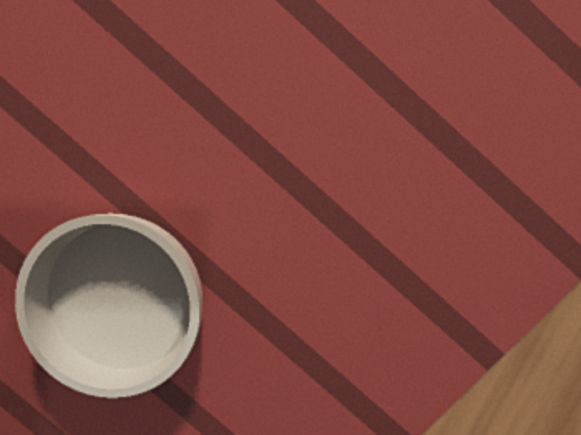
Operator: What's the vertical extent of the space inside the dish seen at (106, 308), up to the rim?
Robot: 12 mm.
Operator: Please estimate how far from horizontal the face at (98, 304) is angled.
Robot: 0 deg.
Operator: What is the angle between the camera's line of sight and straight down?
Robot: 5 deg.
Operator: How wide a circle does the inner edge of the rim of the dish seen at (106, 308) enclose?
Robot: 46 mm.
